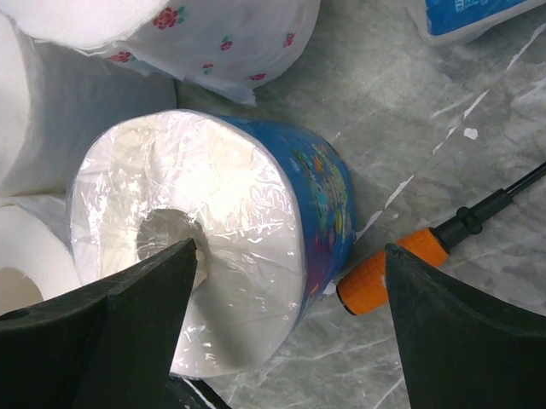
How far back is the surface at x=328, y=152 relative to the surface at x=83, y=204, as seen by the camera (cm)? 4.1 cm
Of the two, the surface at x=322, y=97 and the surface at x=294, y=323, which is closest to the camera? The surface at x=294, y=323
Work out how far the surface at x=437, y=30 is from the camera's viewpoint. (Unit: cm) 13.4 cm
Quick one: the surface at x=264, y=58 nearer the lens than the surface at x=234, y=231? Nope
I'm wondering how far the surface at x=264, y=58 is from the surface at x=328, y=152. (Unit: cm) 6.1 cm
